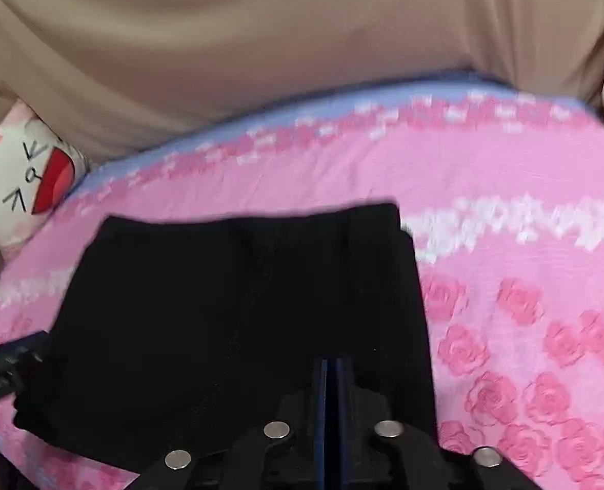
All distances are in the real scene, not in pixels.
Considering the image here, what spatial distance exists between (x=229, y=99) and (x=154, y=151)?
0.812 ft

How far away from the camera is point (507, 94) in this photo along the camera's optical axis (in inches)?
17.58

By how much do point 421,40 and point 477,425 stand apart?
0.557 metres

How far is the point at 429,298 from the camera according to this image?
7.95 inches

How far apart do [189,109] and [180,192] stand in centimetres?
25.8

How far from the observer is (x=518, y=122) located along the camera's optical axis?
0.364 m

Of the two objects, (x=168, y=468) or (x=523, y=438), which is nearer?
(x=168, y=468)

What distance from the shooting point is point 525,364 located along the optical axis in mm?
144

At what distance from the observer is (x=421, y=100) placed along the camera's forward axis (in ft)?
1.569

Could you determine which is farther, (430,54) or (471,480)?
(430,54)

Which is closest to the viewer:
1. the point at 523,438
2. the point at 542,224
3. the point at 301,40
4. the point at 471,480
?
the point at 471,480

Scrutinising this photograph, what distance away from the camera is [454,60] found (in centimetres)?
46.3

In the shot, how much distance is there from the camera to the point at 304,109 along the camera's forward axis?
0.575 meters

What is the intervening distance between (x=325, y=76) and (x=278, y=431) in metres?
0.580

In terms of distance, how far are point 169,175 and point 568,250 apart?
0.576 metres

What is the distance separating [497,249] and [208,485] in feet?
0.798

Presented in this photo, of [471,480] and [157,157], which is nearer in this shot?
[471,480]

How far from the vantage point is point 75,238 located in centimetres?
49.3

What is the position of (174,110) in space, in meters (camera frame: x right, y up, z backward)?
(-0.275, 0.295, -0.601)

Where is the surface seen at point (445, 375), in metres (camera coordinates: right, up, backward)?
(0.082, -0.074, -0.158)

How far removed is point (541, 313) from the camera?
0.165 metres

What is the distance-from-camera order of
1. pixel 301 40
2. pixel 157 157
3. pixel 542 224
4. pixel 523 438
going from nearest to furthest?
1. pixel 523 438
2. pixel 542 224
3. pixel 301 40
4. pixel 157 157

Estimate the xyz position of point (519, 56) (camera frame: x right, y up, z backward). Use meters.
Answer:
(0.360, 0.350, -0.381)
